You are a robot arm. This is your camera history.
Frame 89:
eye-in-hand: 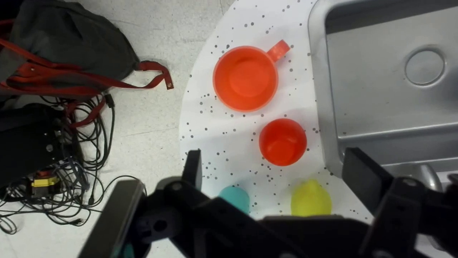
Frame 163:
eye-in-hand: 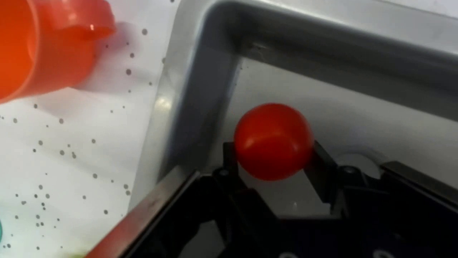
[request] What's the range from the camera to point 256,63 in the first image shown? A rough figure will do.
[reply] Approximately 26 centimeters
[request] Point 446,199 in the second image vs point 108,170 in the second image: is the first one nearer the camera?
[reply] Yep
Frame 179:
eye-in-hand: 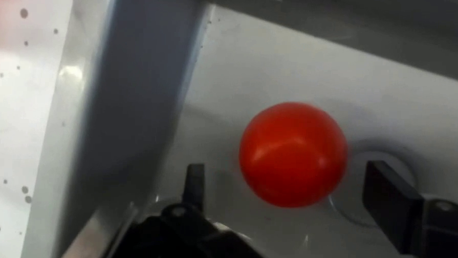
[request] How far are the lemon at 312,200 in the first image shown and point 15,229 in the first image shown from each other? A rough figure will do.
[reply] Approximately 145 centimeters
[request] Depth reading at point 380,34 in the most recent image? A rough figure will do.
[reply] Approximately 16 centimeters
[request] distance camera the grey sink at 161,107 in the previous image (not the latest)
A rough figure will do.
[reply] Approximately 14 centimeters
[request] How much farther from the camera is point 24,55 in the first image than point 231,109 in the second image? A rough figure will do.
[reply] 38 centimeters
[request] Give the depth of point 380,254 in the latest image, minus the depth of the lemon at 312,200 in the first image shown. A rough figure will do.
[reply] -9 centimeters
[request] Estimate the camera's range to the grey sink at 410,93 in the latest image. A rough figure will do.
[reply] Approximately 16 centimeters
